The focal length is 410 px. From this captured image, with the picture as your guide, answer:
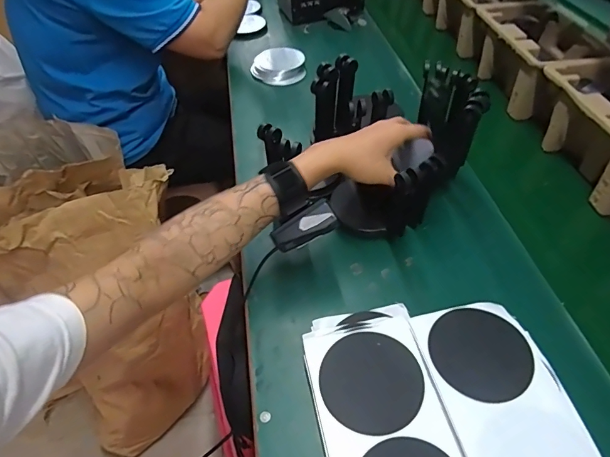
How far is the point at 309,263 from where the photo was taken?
0.50 meters

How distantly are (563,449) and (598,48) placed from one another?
2.014ft

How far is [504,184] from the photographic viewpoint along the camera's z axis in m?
0.69

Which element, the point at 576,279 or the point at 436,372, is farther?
the point at 576,279

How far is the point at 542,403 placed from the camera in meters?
0.36

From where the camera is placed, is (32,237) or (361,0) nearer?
(32,237)

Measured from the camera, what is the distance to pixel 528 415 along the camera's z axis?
0.36 metres

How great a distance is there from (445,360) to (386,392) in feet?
0.22

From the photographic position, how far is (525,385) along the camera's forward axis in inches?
14.70

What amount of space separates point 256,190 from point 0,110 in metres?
1.00

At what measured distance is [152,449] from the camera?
1.03 m

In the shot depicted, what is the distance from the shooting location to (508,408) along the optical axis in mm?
364

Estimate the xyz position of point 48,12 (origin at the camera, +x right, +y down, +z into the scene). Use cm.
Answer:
(-45.0, -37.8, 71.6)

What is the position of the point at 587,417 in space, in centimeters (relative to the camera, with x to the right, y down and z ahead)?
(30.2, 20.2, 43.7)

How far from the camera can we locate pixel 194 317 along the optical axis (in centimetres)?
100.3

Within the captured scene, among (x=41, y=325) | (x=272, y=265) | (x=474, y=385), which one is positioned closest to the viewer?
(x=41, y=325)

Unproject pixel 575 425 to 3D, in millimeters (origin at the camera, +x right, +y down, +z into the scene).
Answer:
(232, 169, 351)

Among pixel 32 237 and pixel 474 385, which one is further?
pixel 32 237

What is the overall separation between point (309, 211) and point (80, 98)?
65.9 cm

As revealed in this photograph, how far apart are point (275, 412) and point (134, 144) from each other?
0.76 meters

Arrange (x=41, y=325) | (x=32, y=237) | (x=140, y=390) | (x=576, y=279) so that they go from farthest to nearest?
1. (x=140, y=390)
2. (x=32, y=237)
3. (x=576, y=279)
4. (x=41, y=325)

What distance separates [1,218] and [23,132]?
0.19m

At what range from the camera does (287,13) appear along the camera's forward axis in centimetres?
100.4
